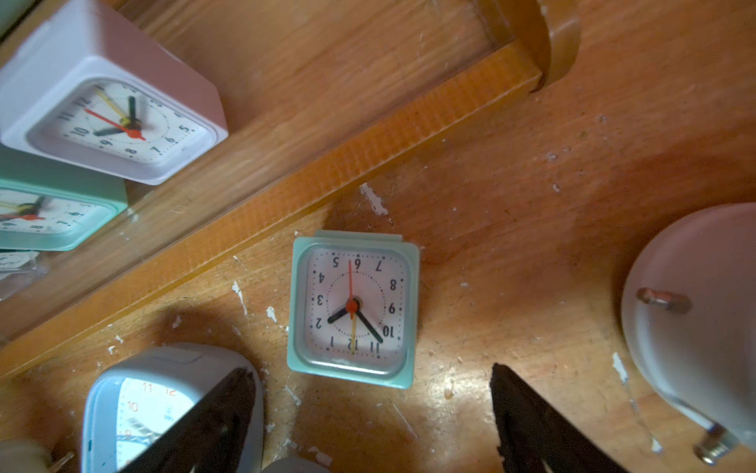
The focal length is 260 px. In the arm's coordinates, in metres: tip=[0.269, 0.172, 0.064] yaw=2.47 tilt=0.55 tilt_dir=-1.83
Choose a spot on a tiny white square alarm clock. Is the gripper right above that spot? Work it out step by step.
Tiny white square alarm clock: at (108, 107)
Spot straight below the gripper: (384, 355)
Offset right in the image: about -0.109 m
Offset up in the image: about 0.099 m
Image right, in the arm's axes = (cos(yaw), sin(yaw)) = (cos(2.47), sin(2.47)) = (-0.783, 0.622)
Image up, in the arm's axes = (-sin(yaw), cos(yaw)) = (-0.622, -0.783)
Move = offset right * image right + offset up * image up = -0.109 * (-0.783, 0.622) + 0.099 * (-0.622, -0.783) = (0.024, -0.145) m
Goal = tip + move = (0.269, 0.172) + (0.024, -0.145) = (0.293, 0.027) m
Length of the move = sqrt(0.024^2 + (-0.145)^2) = 0.147 m
Lined up (within 0.02 m)? 0.147 >= 0.02, so no
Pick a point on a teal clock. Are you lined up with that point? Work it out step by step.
Teal clock: at (355, 273)
Spot straight below the gripper: (384, 355)
Offset right in the image: about -0.014 m
Offset up in the image: about 0.034 m
Image right, in the arm's axes = (cos(yaw), sin(yaw)) = (cos(2.47), sin(2.47)) = (-0.783, 0.622)
Image up, in the arm's axes = (-sin(yaw), cos(yaw)) = (-0.622, -0.783)
Move = offset right * image right + offset up * image up = -0.014 * (-0.783, 0.622) + 0.034 * (-0.622, -0.783) = (-0.010, -0.035) m
Goal = tip + move = (0.269, 0.172) + (-0.010, -0.035) = (0.259, 0.137) m
Length of the move = sqrt((-0.010)^2 + (-0.035)^2) = 0.036 m
Lined up (within 0.02 m)? 0.036 >= 0.02, so no
